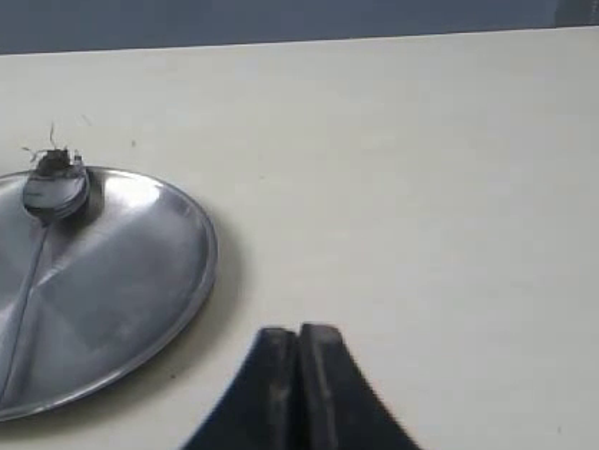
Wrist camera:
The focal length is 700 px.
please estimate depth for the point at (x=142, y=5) Approximately 0.862 metres
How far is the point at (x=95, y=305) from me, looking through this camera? Approximately 0.384 metres
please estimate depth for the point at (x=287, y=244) Approximately 0.430 metres
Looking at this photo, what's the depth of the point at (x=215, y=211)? Approximately 0.457 metres
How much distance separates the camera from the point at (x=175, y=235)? Approximately 0.420 metres
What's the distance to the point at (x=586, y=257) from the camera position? Approximately 0.415 metres
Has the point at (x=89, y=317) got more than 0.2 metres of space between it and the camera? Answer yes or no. Yes
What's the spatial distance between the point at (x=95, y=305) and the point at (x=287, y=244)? Approximately 0.117 metres
